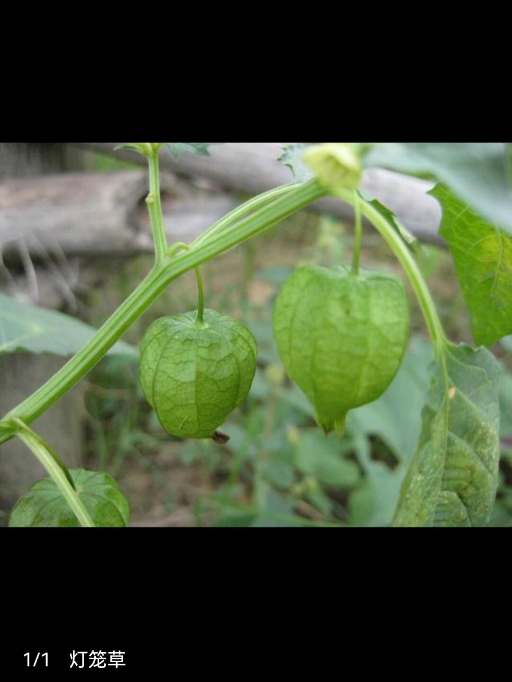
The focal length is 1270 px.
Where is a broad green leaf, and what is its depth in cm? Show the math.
Location: (456, 444)
Endpoints: (440, 525), (474, 350)
Apparent size = sqrt((474 - 440)**2 + (525 - 350)**2) = 178 px
Real size ~ 3.7 cm
Distance from the camera = focal length * real size / apparent size = 1270 * 3.7 / 178 = 26.4 cm
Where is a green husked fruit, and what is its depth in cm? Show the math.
Location: (341, 337)
Endpoints: (339, 432), (342, 267)
Apparent size = sqrt((342 - 339)**2 + (432 - 267)**2) = 165 px
Real size ~ 3.1 cm
Distance from the camera = focal length * real size / apparent size = 1270 * 3.1 / 165 = 23.9 cm
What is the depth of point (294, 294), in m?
0.24
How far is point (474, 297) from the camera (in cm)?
28.9
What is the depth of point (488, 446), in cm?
26.4
